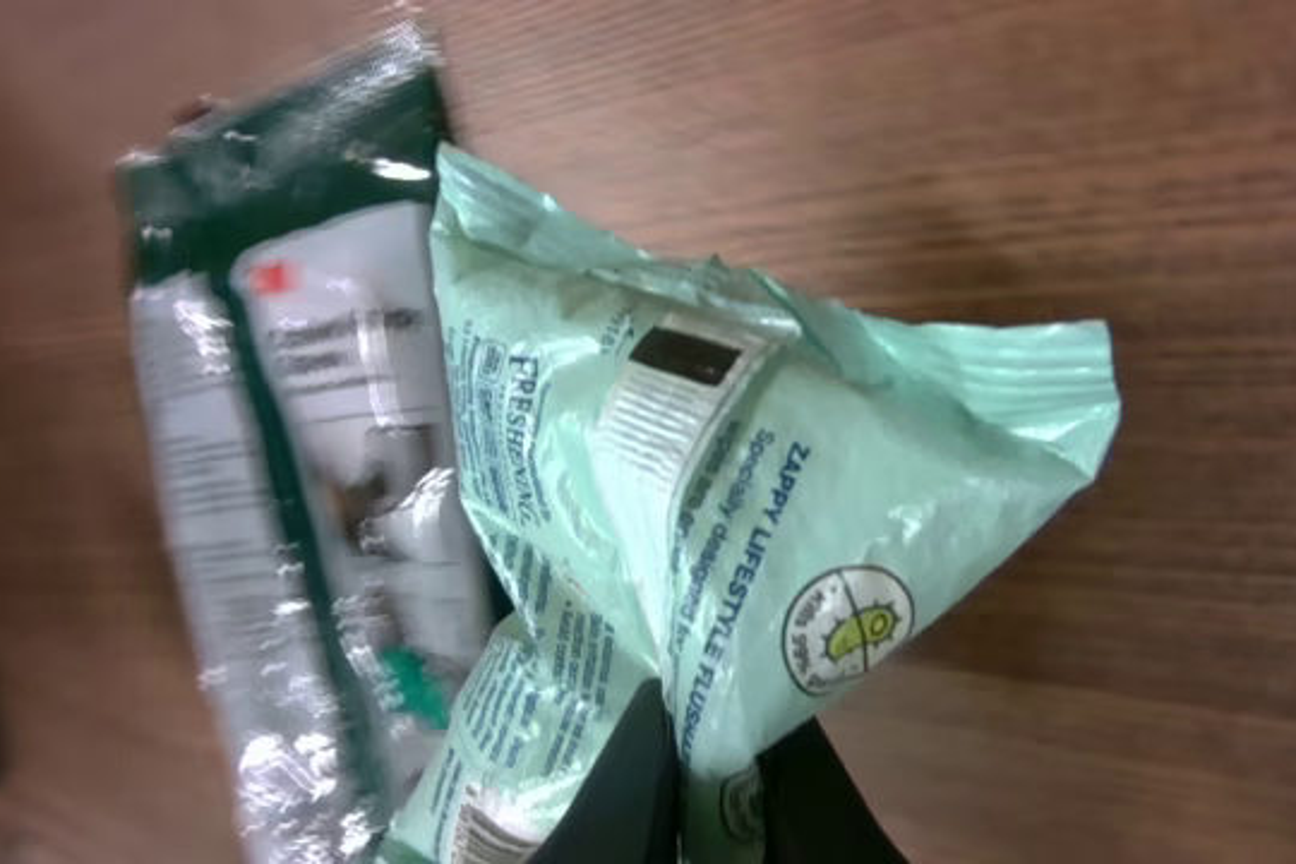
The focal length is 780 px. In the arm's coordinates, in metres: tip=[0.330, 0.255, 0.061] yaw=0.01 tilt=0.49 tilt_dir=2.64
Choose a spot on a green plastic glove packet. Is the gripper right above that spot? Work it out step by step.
Green plastic glove packet: pixel (764, 464)
Where the gripper would land: (870, 543)
Offset right in the image: about 0.009 m (as if seen from straight overhead; perspective puts the point's pixel left of the landing spot)
Offset up in the image: about 0.035 m
Image right, in the arm's axes = (cos(yaw), sin(yaw)) = (cos(0.01), sin(0.01)) = (1.000, 0.010)
Image up, in the arm's axes = (-sin(yaw), cos(yaw)) = (-0.010, 1.000)
Move = offset right * image right + offset up * image up = 0.009 * (1.000, 0.010) + 0.035 * (-0.010, 1.000) = (0.009, 0.035) m
Target = tip + move = (0.330, 0.255) + (0.009, 0.035) = (0.339, 0.290) m
Length of the move = sqrt(0.009^2 + 0.035^2) = 0.036 m
Lined up (within 0.02 m)? 0.036 >= 0.02, so no
